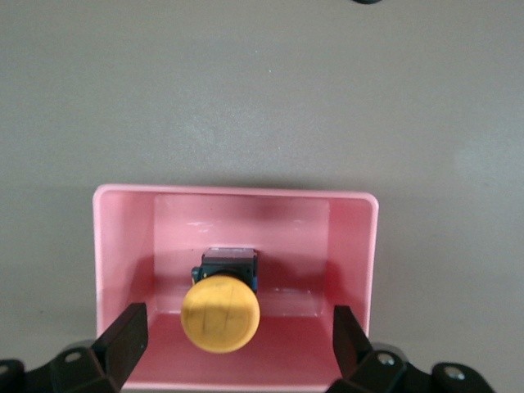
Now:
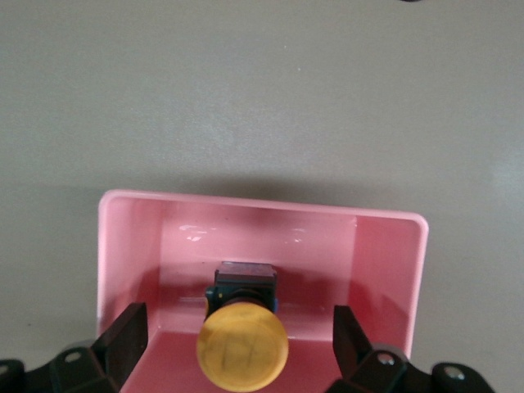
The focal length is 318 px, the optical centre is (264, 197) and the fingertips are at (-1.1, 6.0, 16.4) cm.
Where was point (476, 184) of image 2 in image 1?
[439, 167]
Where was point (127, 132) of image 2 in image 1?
[119, 136]
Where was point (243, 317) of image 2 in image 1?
[218, 286]
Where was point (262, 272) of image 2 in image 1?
[244, 254]
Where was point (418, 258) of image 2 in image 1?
[371, 232]
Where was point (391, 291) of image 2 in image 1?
[355, 266]
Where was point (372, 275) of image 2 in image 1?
[342, 253]
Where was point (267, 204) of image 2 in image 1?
[245, 191]
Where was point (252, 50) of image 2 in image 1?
[226, 56]
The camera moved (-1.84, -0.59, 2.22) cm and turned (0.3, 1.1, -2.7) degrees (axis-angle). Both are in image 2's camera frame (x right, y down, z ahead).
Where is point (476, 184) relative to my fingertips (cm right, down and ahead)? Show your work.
In image 1: (439, 167)
Lens distortion: small
Without the rotation = (439, 167) rotated by (-0.3, -1.1, 2.7) degrees = (432, 177)
Parallax in x = 432 - 476 = -44 px
Pixels from centre = 432 - 264 = 168 px
Depth = (focal length · move right - pixels from centre · move ahead) / parallax = (318 · (-1.84) - 168 · 2.22) / (-44) = (-585.12 - 372.96) / (-44) = -958.08 / (-44) = 21.8 cm
Right of the camera ≈ 14.7 cm
Down from the camera ≈ -0.9 cm
From the fingertips = (right, down, depth) - fingertips = (14.7, -0.9, 21.8) - (-1.1, 6.0, 16.4) = (15.8, -6.9, 5.4) cm
Would closing now pinch that exact spot? no
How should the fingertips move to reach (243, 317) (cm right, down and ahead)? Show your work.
In image 1: (218, 286)
Lens distortion: small
Without the rotation = (218, 286) rotated by (-0.3, -1.1, 2.7) degrees = (207, 286)
Parallax in x = 207 - 243 = -36 px
Pixels from centre = 207 - 264 = -57 px
Depth = (focal length · move right - pixels from centre · move ahead) / parallax = (318 · (-1.84) - (-57) · 2.22) / (-36) = (-585.12 - (-126.54)) / (-36) = -458.58 / (-36) = 12.7 cm
Right of the camera = (x - centre x) · depth / focal length = (243 - 264) · 12.7 / 318 = -0.8 cm
Down from the camera = (y - centre y) · depth / focal length = (317 - 197) · 12.7 / 318 = 4.8 cm
From the fingertips = (right, down, depth) - fingertips = (-0.8, 4.8, 12.7) - (-1.1, 6.0, 16.4) = (0.3, -1.2, -3.7) cm
Would closing now pinch that exact spot? maybe
